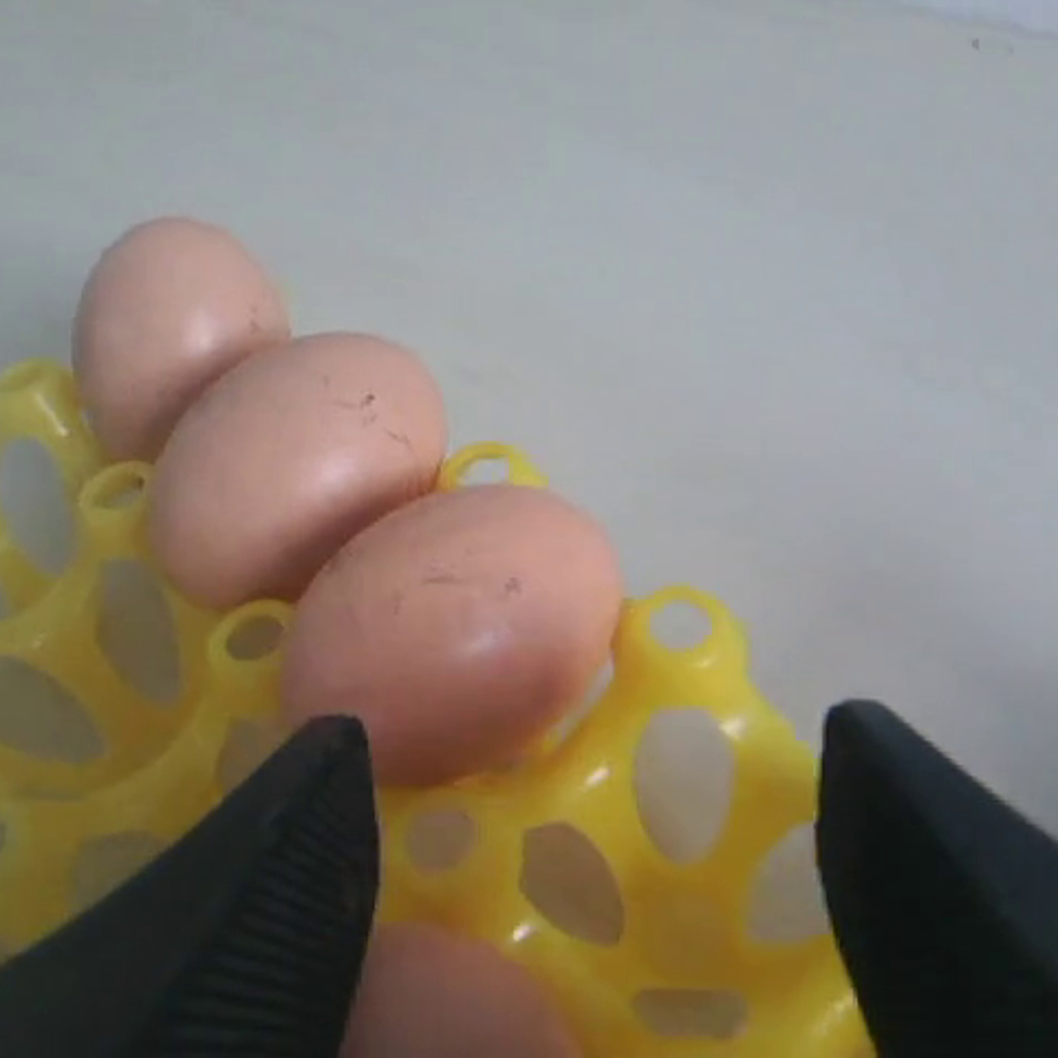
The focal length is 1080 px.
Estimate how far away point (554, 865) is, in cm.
15.8
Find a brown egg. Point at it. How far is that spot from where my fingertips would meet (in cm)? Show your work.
Where the fingertips would meet: pixel (593, 790), depth ≈ 12.0 cm
Brown egg: pixel (322, 430), depth ≈ 17.5 cm
Ahead = object depth - fingertip depth = 17.5 - 12.0 = 5.5 cm
Right of the fingertips ≈ -4.3 cm
Down from the fingertips ≈ -4.2 cm
Distance = √(ahead² + right² + down²) = √(5.5² + (-4.3)² + (-4.2)²) = 8.1 cm
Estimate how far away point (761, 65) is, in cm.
34.9
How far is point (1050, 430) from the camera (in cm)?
24.4
